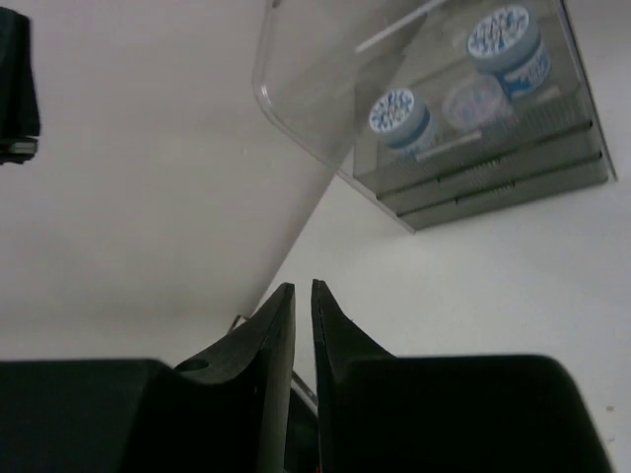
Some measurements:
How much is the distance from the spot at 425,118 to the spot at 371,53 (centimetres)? 13.8
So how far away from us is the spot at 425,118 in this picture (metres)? 0.430
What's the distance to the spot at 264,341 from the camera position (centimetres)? 8.9
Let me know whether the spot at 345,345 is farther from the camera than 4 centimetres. yes
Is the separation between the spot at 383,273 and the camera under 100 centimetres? yes
